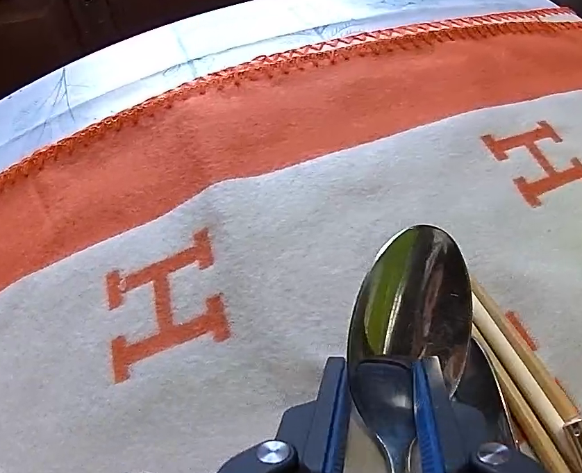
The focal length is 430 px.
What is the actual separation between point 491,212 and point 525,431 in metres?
0.09

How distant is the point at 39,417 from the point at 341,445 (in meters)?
0.12

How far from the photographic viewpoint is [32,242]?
0.580 feet

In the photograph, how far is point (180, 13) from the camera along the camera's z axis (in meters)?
0.64

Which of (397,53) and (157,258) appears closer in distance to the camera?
(157,258)

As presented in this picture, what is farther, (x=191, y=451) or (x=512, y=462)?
(x=191, y=451)

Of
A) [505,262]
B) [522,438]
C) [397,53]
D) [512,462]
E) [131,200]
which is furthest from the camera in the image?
[397,53]

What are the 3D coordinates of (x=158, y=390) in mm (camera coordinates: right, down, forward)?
(-46, 49, 130)

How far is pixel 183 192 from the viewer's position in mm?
180

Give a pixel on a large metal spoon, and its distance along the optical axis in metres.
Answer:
(412, 295), 0.115 metres

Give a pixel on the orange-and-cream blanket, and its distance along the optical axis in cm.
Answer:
(238,184), 17.7 cm

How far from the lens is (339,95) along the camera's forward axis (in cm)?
21.0

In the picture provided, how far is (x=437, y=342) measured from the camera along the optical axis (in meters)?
0.11

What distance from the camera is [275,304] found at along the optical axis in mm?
144

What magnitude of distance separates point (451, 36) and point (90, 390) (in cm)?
27.3

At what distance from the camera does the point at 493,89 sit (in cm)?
20.7

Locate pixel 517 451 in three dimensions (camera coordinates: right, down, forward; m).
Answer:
(0.043, 0.043, 0.068)

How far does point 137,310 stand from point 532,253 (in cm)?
15.0

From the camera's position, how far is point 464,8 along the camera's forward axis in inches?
11.06
